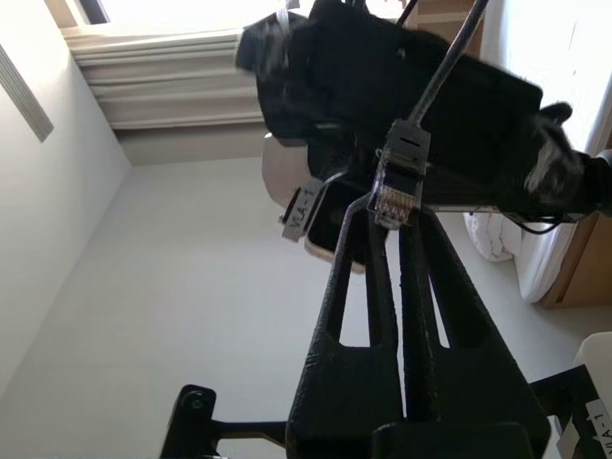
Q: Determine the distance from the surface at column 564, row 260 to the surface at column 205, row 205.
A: 1.85 metres
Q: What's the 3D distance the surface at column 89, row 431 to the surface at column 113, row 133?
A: 1.72 metres
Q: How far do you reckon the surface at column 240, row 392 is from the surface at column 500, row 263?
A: 1.28 metres
